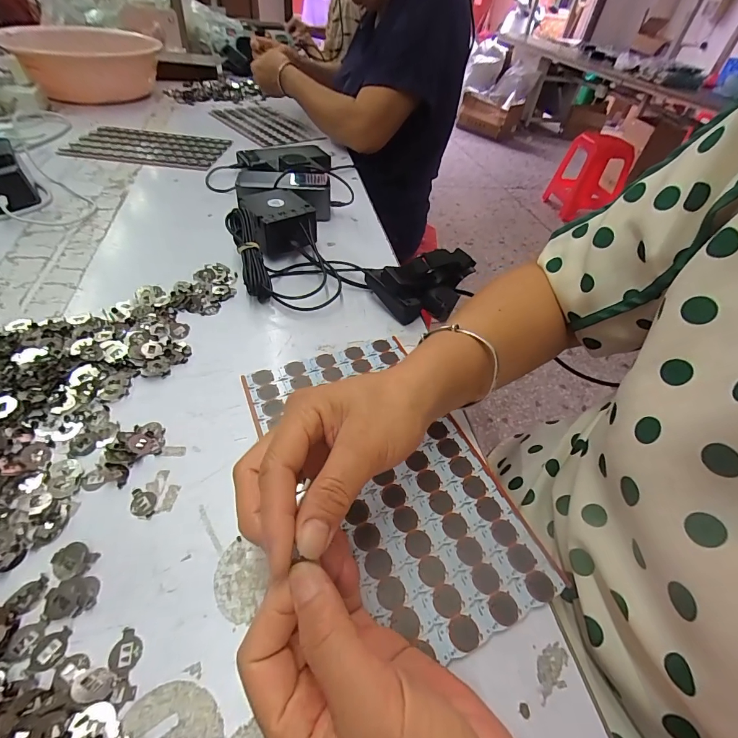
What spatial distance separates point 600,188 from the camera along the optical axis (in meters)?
2.284

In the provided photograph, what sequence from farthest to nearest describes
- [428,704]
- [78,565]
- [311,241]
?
[311,241] > [78,565] > [428,704]

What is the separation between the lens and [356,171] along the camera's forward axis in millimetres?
685

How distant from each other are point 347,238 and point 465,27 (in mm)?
471

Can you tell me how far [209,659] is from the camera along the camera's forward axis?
218 mm

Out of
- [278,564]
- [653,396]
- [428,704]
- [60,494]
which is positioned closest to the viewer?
[428,704]

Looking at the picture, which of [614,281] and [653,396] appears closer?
[653,396]

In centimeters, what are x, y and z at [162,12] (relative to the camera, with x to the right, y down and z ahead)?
(-69.5, -120.8, 124.5)

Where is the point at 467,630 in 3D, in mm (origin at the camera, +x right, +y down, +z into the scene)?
(59, 155, 234)

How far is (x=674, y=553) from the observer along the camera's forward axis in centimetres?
18.8

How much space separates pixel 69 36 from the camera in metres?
0.911

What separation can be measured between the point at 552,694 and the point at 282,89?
1024 mm

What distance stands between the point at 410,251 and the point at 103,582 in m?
1.042

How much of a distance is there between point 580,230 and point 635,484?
208mm

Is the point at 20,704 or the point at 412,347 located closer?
the point at 20,704

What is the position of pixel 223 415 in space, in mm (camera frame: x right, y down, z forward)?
(-122, 37, 324)

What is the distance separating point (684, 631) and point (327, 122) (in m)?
0.841

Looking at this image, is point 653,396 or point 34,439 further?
point 34,439

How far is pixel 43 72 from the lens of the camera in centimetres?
76.7

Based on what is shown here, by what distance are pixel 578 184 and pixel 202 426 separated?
2.691 metres

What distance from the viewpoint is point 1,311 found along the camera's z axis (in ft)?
1.249

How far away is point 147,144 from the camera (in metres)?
0.718

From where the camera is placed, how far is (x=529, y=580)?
254 mm
